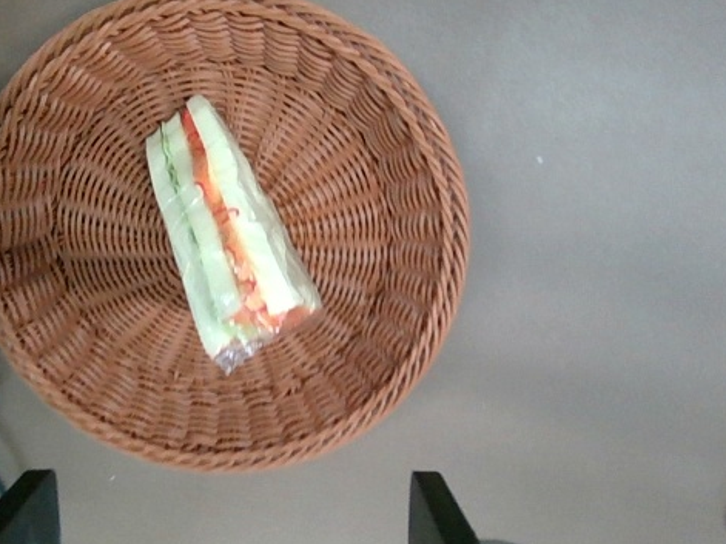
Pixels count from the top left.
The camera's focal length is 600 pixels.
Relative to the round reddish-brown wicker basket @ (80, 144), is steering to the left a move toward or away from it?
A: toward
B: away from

A

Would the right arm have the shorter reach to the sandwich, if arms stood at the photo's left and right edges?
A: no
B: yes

A

